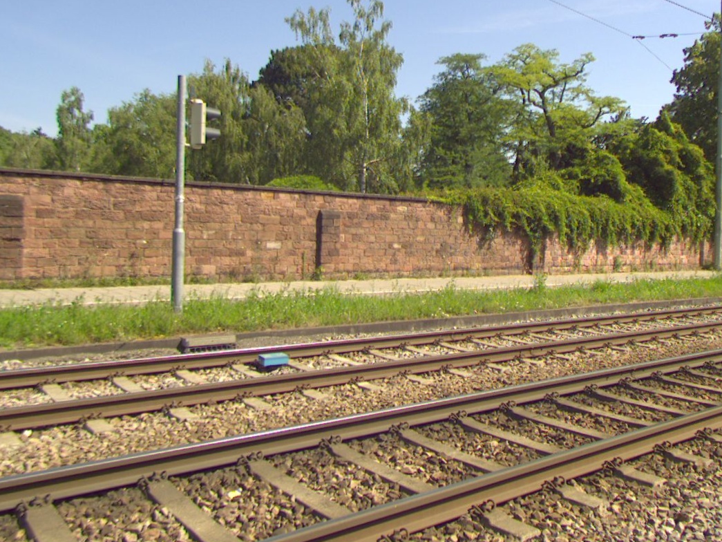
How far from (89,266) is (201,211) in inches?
98.2

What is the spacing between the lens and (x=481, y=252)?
19.9 meters

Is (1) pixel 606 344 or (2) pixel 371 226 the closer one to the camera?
(1) pixel 606 344

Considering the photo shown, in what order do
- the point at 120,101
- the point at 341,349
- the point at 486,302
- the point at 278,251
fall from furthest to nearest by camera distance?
the point at 120,101
the point at 278,251
the point at 486,302
the point at 341,349

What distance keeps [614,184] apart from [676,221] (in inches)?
154

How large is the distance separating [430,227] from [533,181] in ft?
19.7

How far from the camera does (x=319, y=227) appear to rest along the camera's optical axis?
16.4 meters

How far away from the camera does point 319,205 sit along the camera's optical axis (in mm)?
16477

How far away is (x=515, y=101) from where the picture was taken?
43934 millimetres

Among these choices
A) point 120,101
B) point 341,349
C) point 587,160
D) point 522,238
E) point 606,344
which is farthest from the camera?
point 120,101

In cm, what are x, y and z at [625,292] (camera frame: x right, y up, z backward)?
(585, -45, -1488)

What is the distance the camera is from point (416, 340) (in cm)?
961

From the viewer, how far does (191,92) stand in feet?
146

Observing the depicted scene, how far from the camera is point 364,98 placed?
112ft

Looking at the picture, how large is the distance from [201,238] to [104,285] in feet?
7.17

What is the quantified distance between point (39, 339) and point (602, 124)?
4272 cm

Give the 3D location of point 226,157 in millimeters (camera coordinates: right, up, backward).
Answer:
(-8373, 6906, -43456)

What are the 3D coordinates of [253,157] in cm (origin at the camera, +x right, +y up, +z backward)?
(-672, 685, -4345)

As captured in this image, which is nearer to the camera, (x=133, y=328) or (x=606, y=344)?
(x=133, y=328)

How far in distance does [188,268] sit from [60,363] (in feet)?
23.8

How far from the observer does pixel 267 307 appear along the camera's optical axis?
32.4 ft

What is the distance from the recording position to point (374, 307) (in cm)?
1075
